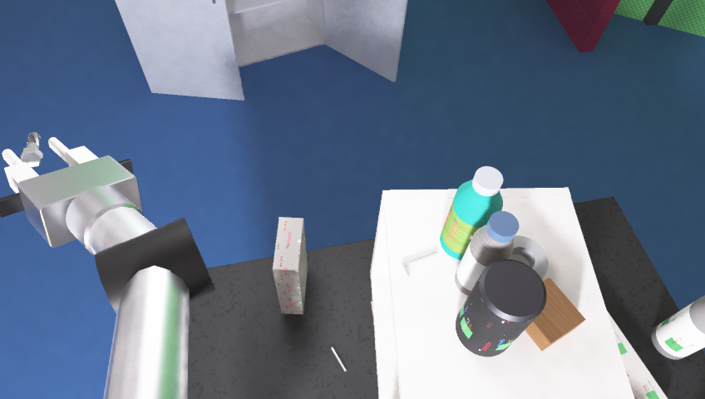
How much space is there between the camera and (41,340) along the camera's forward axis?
172.8cm

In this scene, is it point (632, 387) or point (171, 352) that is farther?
point (632, 387)

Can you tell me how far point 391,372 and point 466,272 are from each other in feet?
0.988

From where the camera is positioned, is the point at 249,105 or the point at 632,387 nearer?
the point at 632,387

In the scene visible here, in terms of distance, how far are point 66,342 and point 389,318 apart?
134.4cm

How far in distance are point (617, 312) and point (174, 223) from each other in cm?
79.3

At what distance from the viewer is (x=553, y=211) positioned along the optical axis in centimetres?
70.5

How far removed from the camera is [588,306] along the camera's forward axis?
2.078 ft

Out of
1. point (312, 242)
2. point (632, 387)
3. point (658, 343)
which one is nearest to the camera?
point (632, 387)

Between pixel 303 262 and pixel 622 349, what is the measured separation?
52.5cm

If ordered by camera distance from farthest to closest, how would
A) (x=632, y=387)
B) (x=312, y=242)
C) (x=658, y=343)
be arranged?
(x=312, y=242)
(x=658, y=343)
(x=632, y=387)

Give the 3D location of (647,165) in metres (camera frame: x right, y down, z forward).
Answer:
(1.245, -0.142, 2.219)

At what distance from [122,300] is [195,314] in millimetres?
521

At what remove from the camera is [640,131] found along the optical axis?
232.2 cm

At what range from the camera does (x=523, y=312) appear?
497 mm

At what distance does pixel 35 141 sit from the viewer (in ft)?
1.920

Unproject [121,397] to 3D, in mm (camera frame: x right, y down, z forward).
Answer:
(-137, 117, 311)

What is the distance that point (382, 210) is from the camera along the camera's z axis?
0.729 m

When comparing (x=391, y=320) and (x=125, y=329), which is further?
(x=391, y=320)

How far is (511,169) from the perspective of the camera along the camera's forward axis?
2180 millimetres

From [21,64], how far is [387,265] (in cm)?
230.2

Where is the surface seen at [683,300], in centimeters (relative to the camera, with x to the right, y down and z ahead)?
(119.3, 36.4, 189.3)

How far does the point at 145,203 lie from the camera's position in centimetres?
202.6
